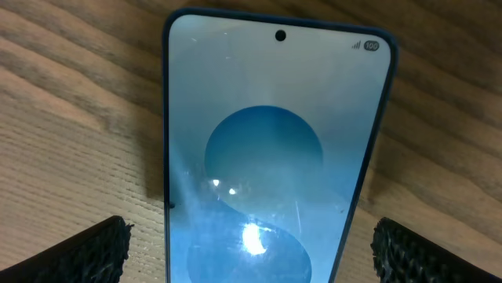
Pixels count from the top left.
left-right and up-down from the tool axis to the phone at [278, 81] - 0.009 m to the right, 0.053 m up
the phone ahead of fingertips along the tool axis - 0.014 m
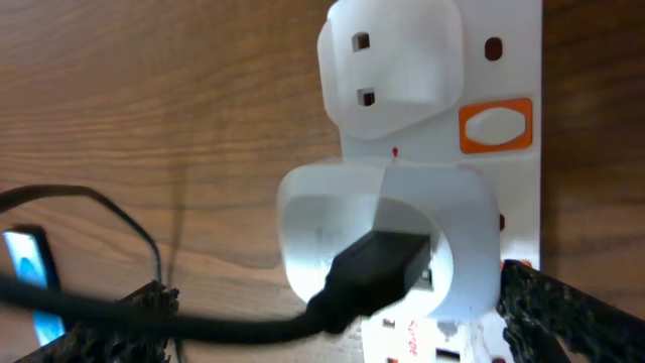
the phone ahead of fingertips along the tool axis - 0.190 m
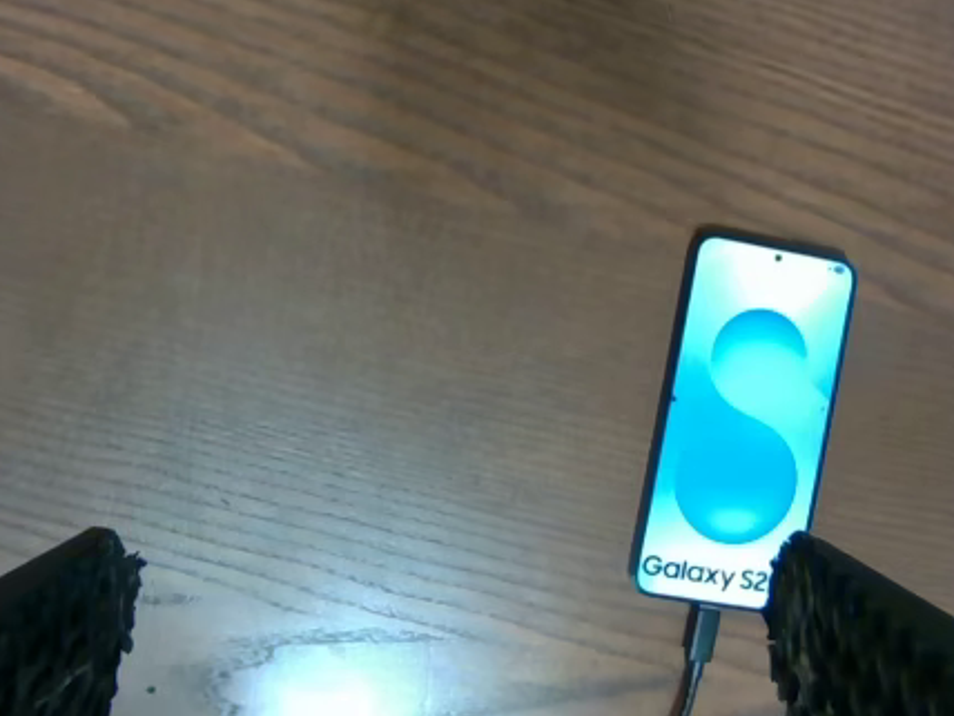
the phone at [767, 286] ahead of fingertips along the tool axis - 0.212 m
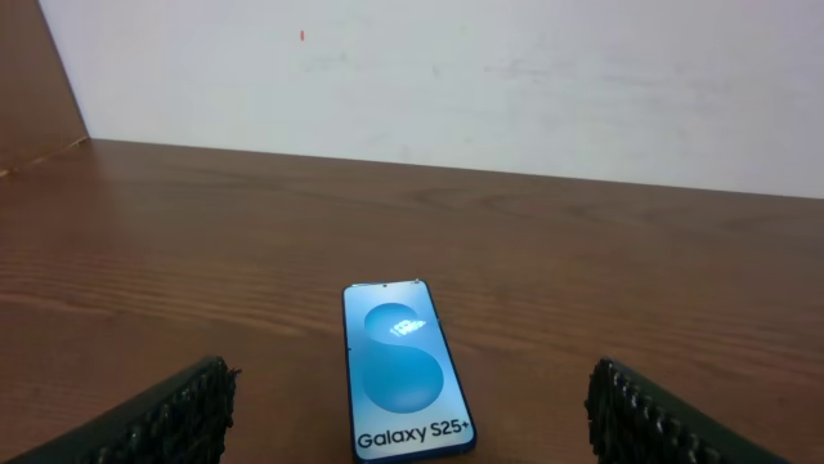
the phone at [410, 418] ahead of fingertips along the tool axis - 0.112 m
